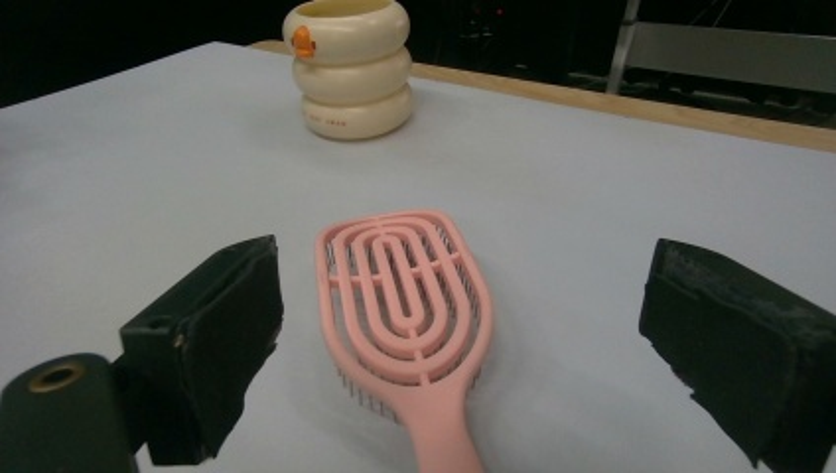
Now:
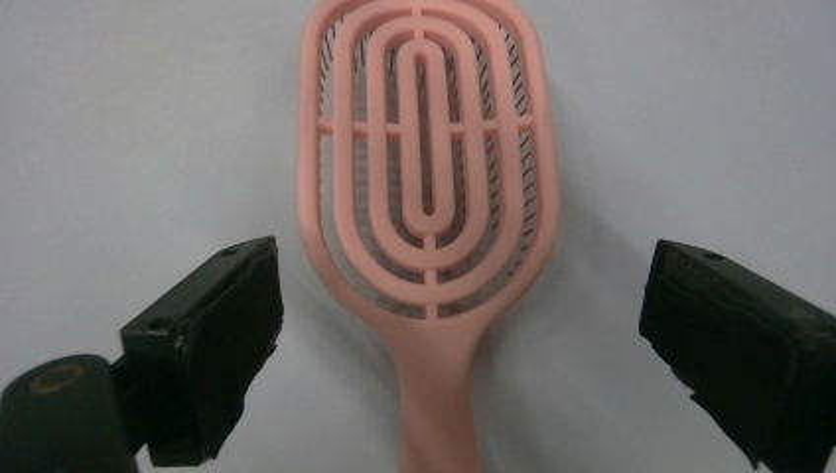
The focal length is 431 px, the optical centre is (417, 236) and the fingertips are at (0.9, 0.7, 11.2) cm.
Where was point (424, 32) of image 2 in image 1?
[386, 233]
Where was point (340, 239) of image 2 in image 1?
[351, 340]
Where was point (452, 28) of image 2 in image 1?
[403, 228]
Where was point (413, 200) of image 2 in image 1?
[396, 312]
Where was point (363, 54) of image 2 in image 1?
[351, 248]
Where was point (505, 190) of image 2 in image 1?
[454, 294]
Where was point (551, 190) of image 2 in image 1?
[483, 289]
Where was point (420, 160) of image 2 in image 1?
[397, 291]
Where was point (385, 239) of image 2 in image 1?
[382, 336]
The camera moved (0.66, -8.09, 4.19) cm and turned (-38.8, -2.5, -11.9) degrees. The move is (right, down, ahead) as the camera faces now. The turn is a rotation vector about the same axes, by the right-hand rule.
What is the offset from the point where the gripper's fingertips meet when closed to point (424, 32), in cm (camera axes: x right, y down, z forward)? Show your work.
Same point in image 1: (386, 233)
Lens distortion: small
Corrected for the turn = (386, 233) rotated by (38.8, 2.5, 11.9) degrees = (438, -119)
Shift in y = -119 - 32 = -151 px
Pixels from centre = -119 - 236 = -355 px
Depth = (focal length × move down - pixels from centre × move ahead) / shift = (431 × (-8.09) - (-355) × 4.19) / (-151) = (-3486.79 - (-1487.45)) / (-151) = -1999.34 / (-151) = 13.2 cm
Right of the camera = (x - centre x) × depth / focal length = (424 - 417) × 13.2 / 431 = 0.2 cm
Down from the camera = (y - centre y) × depth / focal length = (32 - 236) × 13.2 / 431 = -6.2 cm
From the fingertips = (right, down, depth) - fingertips = (0.2, -6.2, 13.2) - (0.9, 0.7, 11.2) = (-0.7, -6.9, 2.0) cm
Would closing now pinch that exact spot? no
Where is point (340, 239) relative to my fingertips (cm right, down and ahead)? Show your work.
Same point in image 1: (351, 340)
Lens distortion: small
Corrected for the turn = (351, 340) rotated by (38.8, 2.5, 11.9) degrees = (377, 19)
Shift in y = 19 - 239 = -220 px
Pixels from centre = 19 - 236 = -217 px
Depth = (focal length × move down - pixels from centre × move ahead) / shift = (431 × (-8.09) - (-217) × 4.19) / (-220) = (-3486.79 - (-909.23)) / (-220) = -2577.56 / (-220) = 11.7 cm
Right of the camera = (x - centre x) × depth / focal length = (340 - 417) × 11.7 / 431 = -2.1 cm
Down from the camera = (y - centre y) × depth / focal length = (239 - 236) × 11.7 / 431 = 0.1 cm
From the fingertips = (right, down, depth) - fingertips = (-2.1, 0.1, 11.7) - (0.9, 0.7, 11.2) = (-3.0, -0.6, 0.5) cm
Would closing now pinch that exact spot? maybe
